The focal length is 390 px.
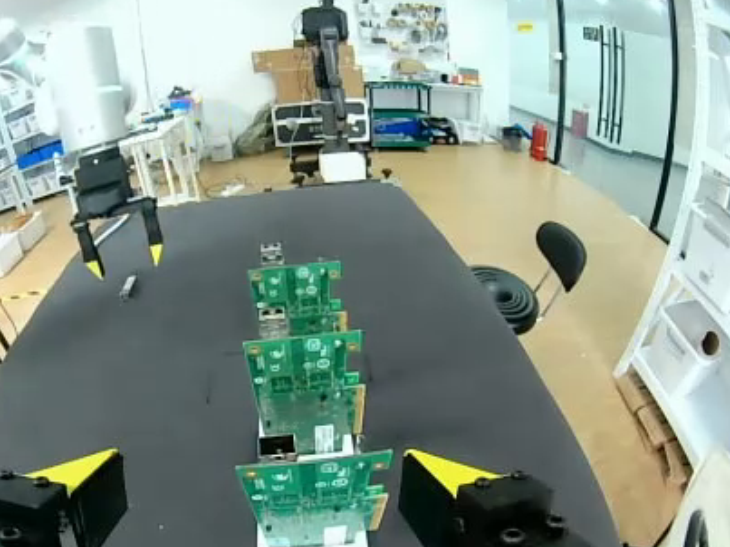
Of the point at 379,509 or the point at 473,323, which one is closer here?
the point at 379,509

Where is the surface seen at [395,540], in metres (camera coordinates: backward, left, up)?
(-0.230, -0.033, -0.190)

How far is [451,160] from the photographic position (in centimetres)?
354.4

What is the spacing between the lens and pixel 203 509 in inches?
9.26

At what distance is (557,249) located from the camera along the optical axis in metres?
1.089

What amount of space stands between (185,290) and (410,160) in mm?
3225

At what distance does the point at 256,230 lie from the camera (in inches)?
25.11

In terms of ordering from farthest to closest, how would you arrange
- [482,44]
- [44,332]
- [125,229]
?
1. [482,44]
2. [125,229]
3. [44,332]

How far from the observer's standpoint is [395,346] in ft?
1.340

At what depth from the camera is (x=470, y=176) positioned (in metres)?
3.172

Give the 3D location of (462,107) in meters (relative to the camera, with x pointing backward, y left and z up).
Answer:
(-4.115, -1.224, 1.940)

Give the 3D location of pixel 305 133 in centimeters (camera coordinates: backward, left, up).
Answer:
(-294.0, 43.6, 114.8)

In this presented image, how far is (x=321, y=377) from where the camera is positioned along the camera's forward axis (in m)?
0.220

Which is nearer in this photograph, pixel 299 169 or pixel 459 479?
pixel 459 479

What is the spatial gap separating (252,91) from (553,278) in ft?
10.135

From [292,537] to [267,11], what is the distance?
3.975 m

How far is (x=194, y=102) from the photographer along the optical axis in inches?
114.75

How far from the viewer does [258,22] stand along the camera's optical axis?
118.90 inches

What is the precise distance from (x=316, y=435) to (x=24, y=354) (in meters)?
0.440

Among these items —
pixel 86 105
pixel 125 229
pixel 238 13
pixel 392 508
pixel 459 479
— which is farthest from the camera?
pixel 238 13

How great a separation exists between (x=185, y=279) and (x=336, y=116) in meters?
2.056

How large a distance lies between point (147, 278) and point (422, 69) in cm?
403.7

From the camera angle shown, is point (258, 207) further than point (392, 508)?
Yes
